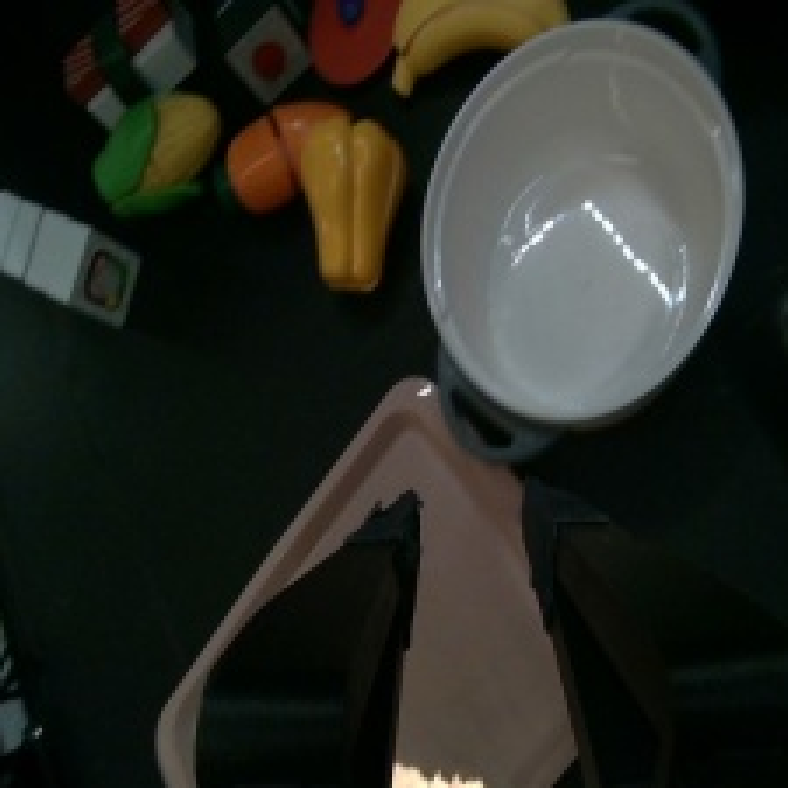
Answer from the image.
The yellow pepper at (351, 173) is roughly 4.8 cm across.
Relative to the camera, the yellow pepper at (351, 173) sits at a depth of 28.8 cm.
